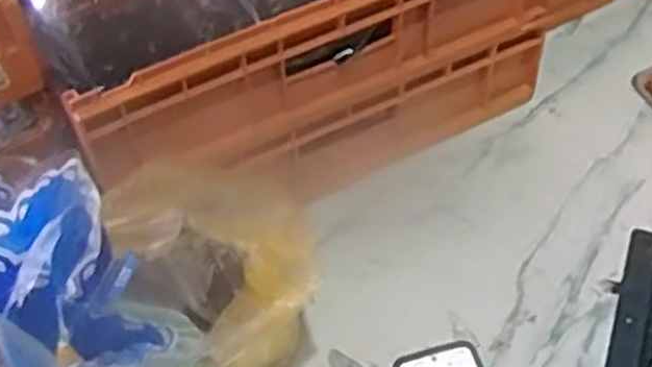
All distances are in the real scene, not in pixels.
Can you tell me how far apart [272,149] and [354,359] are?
0.711 feet

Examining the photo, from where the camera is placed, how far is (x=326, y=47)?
0.74 metres

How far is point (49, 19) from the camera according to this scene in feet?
2.36

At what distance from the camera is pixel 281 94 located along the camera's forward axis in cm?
75.4

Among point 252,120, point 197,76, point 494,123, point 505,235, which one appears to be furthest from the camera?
point 494,123

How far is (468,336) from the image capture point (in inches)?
30.05

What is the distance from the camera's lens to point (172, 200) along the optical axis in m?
0.69

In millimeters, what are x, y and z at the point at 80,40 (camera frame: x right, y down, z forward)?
(-203, -119, 691)

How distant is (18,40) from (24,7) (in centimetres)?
3.8

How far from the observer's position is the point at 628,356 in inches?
29.27

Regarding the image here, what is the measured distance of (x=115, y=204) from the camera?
0.68 m

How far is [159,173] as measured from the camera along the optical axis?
2.261 feet

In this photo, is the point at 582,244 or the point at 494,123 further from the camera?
the point at 494,123

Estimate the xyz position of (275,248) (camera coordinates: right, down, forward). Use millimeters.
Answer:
(-38, 50, 625)

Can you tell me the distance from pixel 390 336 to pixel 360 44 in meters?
0.27

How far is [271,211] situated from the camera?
2.078 ft

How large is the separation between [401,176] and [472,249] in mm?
120

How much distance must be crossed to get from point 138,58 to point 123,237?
0.482 feet

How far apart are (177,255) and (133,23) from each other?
0.708ft

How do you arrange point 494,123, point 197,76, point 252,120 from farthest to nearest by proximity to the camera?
1. point 494,123
2. point 252,120
3. point 197,76

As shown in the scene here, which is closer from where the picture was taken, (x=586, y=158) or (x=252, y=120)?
(x=252, y=120)

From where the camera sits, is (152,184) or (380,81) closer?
(152,184)

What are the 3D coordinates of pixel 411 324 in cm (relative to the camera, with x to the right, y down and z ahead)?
(8.1, 13.3, 76.9)
